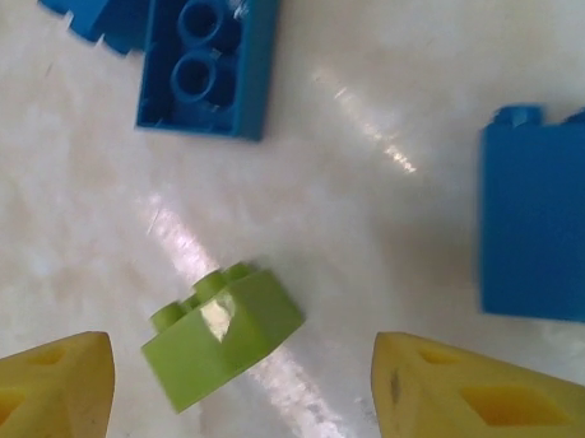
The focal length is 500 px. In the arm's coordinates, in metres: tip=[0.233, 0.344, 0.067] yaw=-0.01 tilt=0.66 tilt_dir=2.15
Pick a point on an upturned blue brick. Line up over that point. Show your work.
Upturned blue brick: pixel (205, 49)
Going straight down, the gripper lands at: (318, 304)
Offset right in the picture ≈ -0.027 m
Offset up in the picture ≈ 0.074 m
Picture right, in the arm's axes = (cos(yaw), sin(yaw)) = (cos(-0.01), sin(-0.01)) = (1.000, -0.010)
Picture up, in the arm's axes = (-sin(yaw), cos(yaw)) = (0.010, 1.000)
Move = offset right × picture right + offset up × picture up = -0.027 × (1.000, -0.010) + 0.074 × (0.010, 1.000) = (-0.026, 0.074) m
New position = tip + move = (0.233, 0.344) + (-0.026, 0.074) = (0.207, 0.418) m
Length of the move = √((-0.026)² + 0.074²) = 0.078 m
Lined up to begin with (within 0.02 m)? 0.078 ≥ 0.02, so no
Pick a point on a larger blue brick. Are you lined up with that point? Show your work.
Larger blue brick: pixel (565, 214)
Going straight down, the gripper lands at: (318, 304)
Offset right in the picture ≈ 0.057 m
Offset up in the picture ≈ 0.027 m
Picture right, in the arm's axes = (cos(yaw), sin(yaw)) = (cos(-0.01), sin(-0.01)) = (1.000, -0.010)
Picture up, in the arm's axes = (-sin(yaw), cos(yaw)) = (0.010, 1.000)
Move = offset right × picture right + offset up × picture up = 0.057 × (1.000, -0.010) + 0.027 × (0.010, 1.000) = (0.057, 0.026) m
New position = tip + move = (0.233, 0.344) + (0.057, 0.026) = (0.290, 0.370) m
Length of the move = √(0.057² + 0.026²) = 0.063 m
Lined up (within 0.02 m)? 0.063 ≥ 0.02, so no
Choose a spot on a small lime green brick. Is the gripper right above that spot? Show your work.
Small lime green brick: pixel (214, 335)
Going straight down, the gripper lands at: (318, 304)
Offset right in the picture ≈ -0.019 m
Offset up in the picture ≈ -0.003 m
Picture right, in the arm's axes = (cos(yaw), sin(yaw)) = (cos(-0.01), sin(-0.01)) = (1.000, -0.010)
Picture up, in the arm's axes = (-sin(yaw), cos(yaw)) = (0.010, 1.000)
Move = offset right × picture right + offset up × picture up = -0.019 × (1.000, -0.010) + (-0.003) × (0.010, 1.000) = (-0.019, -0.003) m
New position = tip + move = (0.233, 0.344) + (-0.019, -0.003) = (0.214, 0.341) m
Length of the move = √((-0.019)² + (-0.003)²) = 0.019 m
Lined up (within 0.02 m)? 0.019 < 0.02, so yes
